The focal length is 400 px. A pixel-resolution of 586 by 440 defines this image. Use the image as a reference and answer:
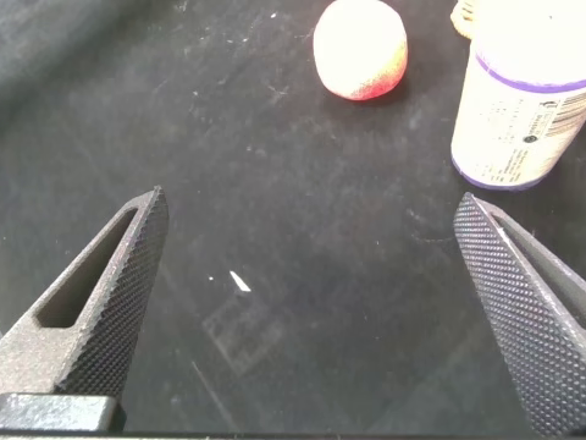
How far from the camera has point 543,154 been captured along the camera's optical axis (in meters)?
0.23

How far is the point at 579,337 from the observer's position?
0.266ft

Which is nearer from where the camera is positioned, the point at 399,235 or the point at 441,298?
the point at 441,298

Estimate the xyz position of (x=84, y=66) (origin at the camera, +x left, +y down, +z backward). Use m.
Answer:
(0.239, -0.176, -0.447)

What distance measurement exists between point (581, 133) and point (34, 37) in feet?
1.97

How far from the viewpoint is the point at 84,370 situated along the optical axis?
7.8 centimetres

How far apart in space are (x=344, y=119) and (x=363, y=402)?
21.2 centimetres

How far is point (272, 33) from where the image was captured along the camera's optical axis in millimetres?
384

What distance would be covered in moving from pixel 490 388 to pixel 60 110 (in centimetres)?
47.8

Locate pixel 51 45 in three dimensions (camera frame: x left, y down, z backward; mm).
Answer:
(299, -215, -480)

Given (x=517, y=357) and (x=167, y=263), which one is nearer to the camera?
(x=517, y=357)

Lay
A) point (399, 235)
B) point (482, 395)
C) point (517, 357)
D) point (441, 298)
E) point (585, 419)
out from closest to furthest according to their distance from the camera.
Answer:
point (585, 419), point (517, 357), point (482, 395), point (441, 298), point (399, 235)

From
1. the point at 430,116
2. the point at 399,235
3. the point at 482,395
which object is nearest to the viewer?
the point at 482,395

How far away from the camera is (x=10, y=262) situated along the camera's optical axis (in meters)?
0.38

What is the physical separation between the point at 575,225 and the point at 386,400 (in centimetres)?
16.2

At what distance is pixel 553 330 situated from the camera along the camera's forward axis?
0.09 metres

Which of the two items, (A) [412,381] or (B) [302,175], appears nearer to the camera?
(A) [412,381]

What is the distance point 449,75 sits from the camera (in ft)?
1.03

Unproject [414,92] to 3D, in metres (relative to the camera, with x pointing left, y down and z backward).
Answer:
(-0.096, -0.101, -0.319)

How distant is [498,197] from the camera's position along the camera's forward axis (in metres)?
0.27

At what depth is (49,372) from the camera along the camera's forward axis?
0.235 ft

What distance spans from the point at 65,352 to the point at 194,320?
23.1cm

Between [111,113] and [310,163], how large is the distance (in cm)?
23.1
